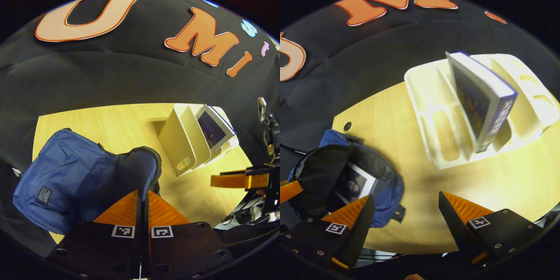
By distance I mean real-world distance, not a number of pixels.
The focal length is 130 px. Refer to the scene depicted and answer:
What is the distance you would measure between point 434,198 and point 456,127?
23.0cm

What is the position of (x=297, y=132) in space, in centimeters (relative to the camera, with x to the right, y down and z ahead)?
(-66.3, -5.8, 43.7)

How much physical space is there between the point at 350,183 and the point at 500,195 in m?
0.44

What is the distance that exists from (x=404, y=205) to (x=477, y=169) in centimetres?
22.9

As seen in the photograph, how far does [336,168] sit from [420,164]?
22.1 centimetres

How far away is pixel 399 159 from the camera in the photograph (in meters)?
0.37

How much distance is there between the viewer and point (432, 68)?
0.25 metres

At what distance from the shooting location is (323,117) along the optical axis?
0.50m

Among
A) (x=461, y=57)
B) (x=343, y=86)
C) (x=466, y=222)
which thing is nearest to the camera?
(x=466, y=222)

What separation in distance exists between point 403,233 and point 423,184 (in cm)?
19.2

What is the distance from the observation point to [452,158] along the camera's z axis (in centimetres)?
32.4

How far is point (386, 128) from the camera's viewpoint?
0.44 meters

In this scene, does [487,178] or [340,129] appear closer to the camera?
[487,178]

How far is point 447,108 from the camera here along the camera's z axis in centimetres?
37.8

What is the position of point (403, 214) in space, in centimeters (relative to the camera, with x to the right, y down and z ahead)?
(-3.9, 24.1, 29.6)

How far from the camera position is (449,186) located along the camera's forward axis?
0.30 meters

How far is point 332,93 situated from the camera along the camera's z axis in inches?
16.76

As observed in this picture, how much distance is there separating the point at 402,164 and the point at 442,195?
241 millimetres

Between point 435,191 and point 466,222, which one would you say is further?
point 435,191

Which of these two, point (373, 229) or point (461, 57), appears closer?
point (461, 57)

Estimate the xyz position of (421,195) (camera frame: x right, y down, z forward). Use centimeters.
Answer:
(1.0, 16.9, 31.0)

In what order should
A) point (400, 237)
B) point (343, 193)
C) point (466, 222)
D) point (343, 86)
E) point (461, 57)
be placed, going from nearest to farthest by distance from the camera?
point (466, 222), point (461, 57), point (400, 237), point (343, 193), point (343, 86)

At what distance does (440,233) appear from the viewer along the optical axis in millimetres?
248
